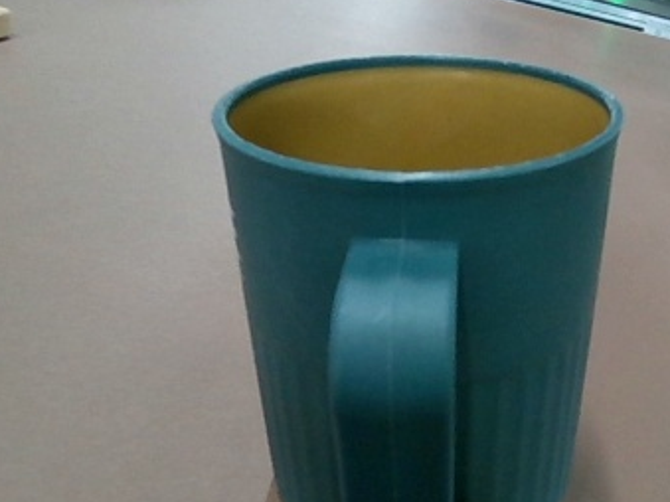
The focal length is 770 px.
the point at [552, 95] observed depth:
0.166 m
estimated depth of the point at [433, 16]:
0.994 m
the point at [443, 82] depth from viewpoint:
0.181 m
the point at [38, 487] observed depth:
0.182 m
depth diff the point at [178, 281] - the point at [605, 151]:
0.143 m
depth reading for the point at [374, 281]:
0.114 m
